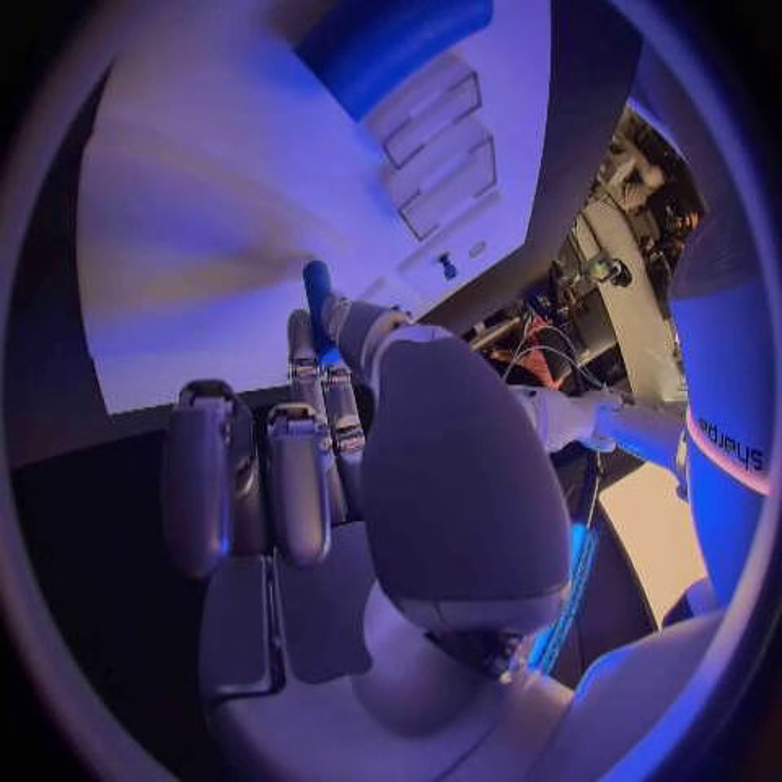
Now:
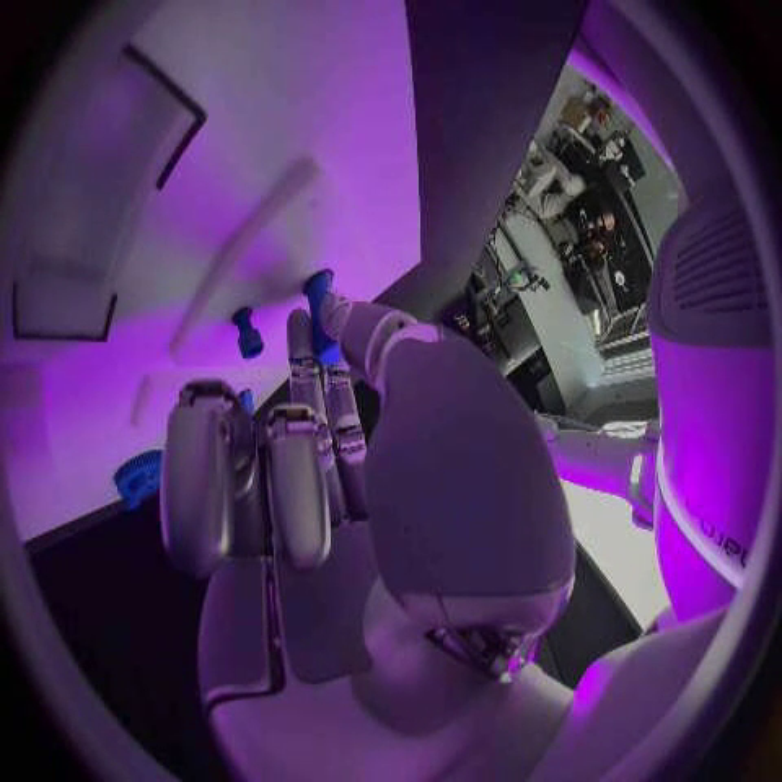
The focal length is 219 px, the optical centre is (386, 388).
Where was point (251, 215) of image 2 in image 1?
[469, 209]
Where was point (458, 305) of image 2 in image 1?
[540, 286]
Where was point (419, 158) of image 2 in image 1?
[534, 188]
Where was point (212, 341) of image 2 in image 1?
[421, 267]
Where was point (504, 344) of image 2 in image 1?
[580, 335]
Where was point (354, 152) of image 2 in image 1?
[509, 188]
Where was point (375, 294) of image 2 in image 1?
[493, 263]
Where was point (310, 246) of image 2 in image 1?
[480, 228]
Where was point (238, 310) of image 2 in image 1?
[441, 253]
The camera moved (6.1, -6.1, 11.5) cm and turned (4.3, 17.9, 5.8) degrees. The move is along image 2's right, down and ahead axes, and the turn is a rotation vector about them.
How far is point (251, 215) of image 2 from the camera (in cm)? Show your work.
In image 1: (469, 209)
Lens distortion: too large to triangulate
Depth by eye ≈ 6.9 cm
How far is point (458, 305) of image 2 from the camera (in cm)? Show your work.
In image 1: (540, 286)
Lens distortion: too large to triangulate
Depth by eye ≈ 57.4 cm
